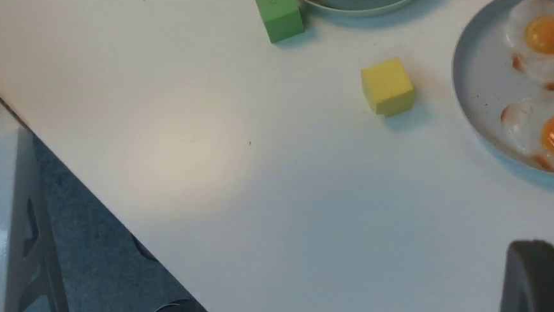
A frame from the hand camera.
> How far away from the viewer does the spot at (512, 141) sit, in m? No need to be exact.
It's roughly 0.47 meters from the lens.
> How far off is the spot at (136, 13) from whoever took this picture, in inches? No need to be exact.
23 inches from the camera.
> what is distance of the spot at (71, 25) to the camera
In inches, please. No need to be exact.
Maybe 24 inches.
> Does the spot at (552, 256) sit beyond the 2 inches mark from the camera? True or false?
True
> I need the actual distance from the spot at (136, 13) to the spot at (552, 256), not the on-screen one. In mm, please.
Around 553 millimeters, point to point.
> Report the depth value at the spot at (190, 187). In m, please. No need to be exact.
0.51 meters from the camera.
